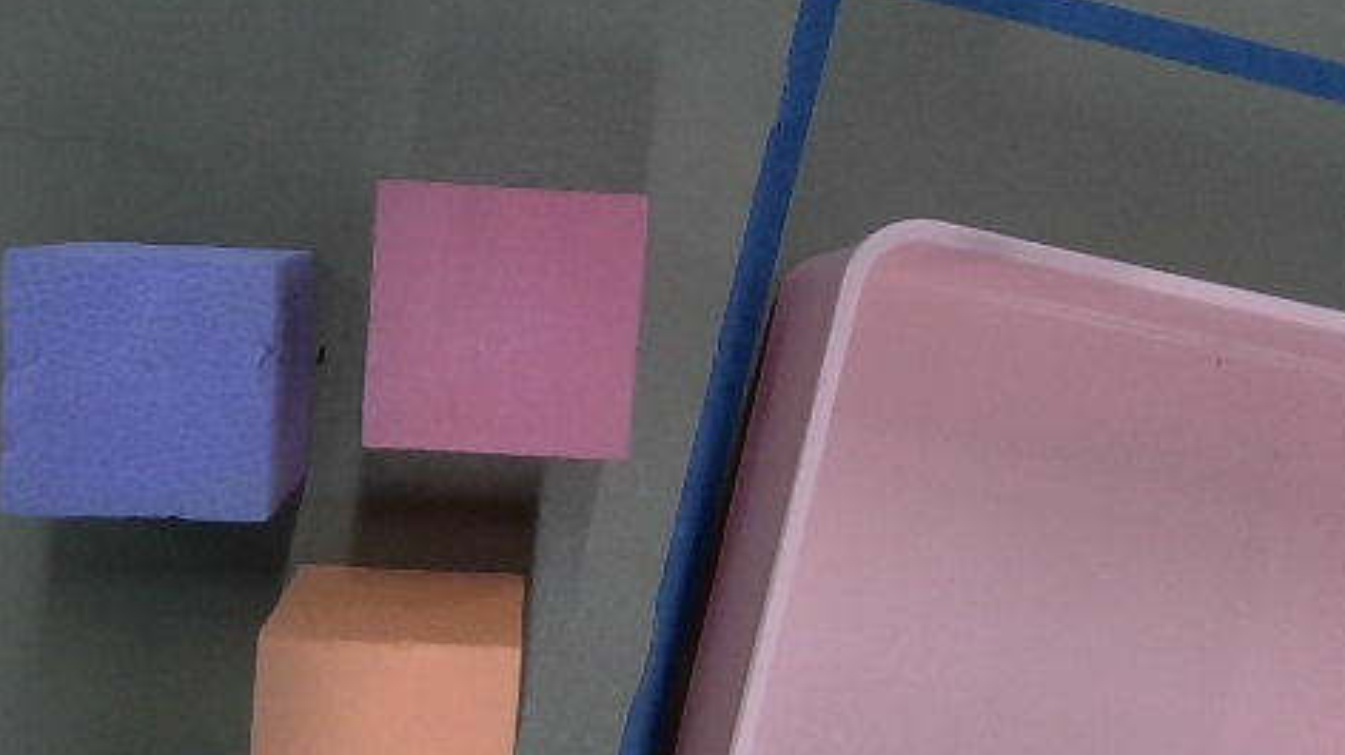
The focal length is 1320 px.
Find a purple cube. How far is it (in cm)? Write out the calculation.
Position in the image: (155, 383)
Endpoints: (3, 377), (311, 386)
Span in pixels = sqrt((311 - 3)^2 + (386 - 377)^2) = 308 px
Physical span ≈ 7.0 cm
Distance from the camera = focal length * physical span / span in pixels = 1320 * 7.0 / 308 = 30.0 cm
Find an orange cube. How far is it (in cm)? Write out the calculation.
Position in the image: (383, 668)
Endpoints: (254, 729), (513, 741)
Span in pixels = sqrt((513 - 254)^2 + (741 - 729)^2) = 259 px
Physical span ≈ 5.8 cm
Distance from the camera = focal length * physical span / span in pixels = 1320 * 5.8 / 259 = 29.6 cm
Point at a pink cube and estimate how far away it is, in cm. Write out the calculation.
Position in the image: (505, 314)
Endpoints: (372, 312), (637, 329)
Span in pixels = sqrt((637 - 372)^2 + (329 - 312)^2) = 266 px
Physical span ≈ 5.8 cm
Distance from the camera = focal length * physical span / span in pixels = 1320 * 5.8 / 266 = 28.8 cm
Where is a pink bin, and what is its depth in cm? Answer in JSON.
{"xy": [1092, 699], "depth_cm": 36.5}
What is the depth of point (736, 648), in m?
0.293
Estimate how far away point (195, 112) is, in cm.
34.0
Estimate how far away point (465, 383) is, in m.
0.291
